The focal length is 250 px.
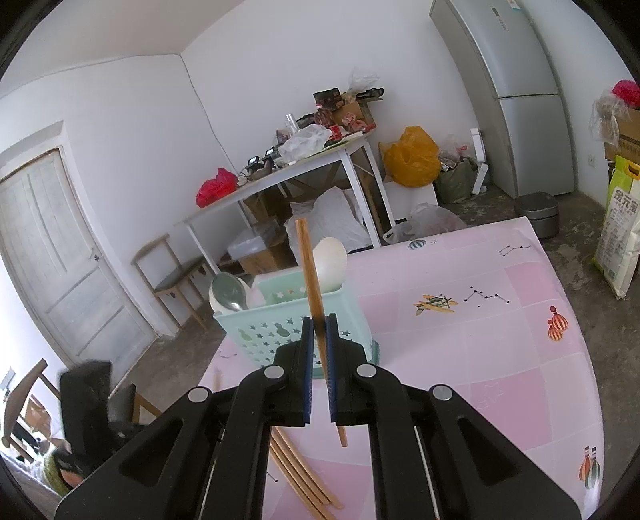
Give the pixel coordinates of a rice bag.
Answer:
(620, 236)

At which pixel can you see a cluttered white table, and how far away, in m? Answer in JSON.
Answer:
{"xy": [288, 176], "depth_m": 1.008}

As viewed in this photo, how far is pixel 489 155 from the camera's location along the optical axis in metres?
1.456

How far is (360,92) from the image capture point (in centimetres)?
154.9

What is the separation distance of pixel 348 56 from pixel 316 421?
7.632ft

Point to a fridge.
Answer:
(516, 92)

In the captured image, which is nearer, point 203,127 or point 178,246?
point 178,246

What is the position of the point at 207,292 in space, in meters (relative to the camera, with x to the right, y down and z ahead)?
(-0.975, 0.250, 2.024)

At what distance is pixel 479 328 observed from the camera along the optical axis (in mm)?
269

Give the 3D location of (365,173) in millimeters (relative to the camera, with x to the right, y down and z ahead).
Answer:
(349, -657, 1663)

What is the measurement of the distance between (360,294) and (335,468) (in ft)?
1.022

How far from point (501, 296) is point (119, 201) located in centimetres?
216.8

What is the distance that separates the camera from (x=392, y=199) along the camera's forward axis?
1660 mm

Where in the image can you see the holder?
(296, 332)

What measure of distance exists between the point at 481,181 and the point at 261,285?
1952mm

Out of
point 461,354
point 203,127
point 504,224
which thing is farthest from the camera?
point 203,127

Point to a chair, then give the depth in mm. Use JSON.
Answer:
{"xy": [172, 276], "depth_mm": 1582}

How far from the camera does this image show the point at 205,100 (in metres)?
2.123

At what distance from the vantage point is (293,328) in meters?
0.277

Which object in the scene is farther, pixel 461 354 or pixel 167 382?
pixel 167 382

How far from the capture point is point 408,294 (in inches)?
15.63

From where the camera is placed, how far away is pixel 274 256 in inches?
60.28
